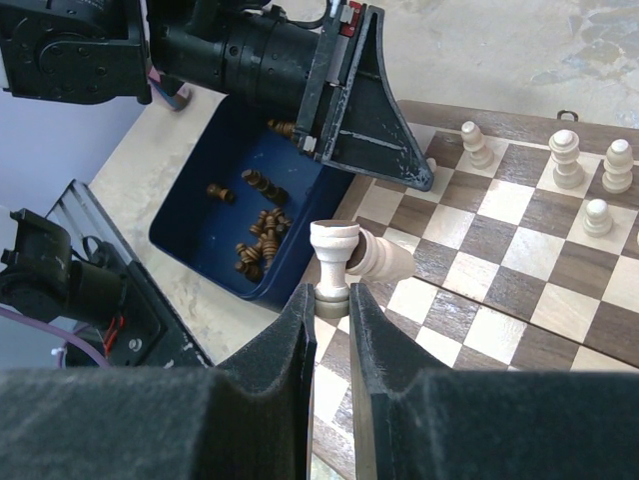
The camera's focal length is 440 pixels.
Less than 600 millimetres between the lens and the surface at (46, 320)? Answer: yes
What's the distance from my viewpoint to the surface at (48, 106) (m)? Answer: That's 0.641 metres.
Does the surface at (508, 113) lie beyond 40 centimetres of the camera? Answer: no
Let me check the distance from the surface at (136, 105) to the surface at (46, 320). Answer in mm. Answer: It comes to 400 millimetres.
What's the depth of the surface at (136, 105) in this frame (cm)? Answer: Its depth is about 71.0 centimetres.
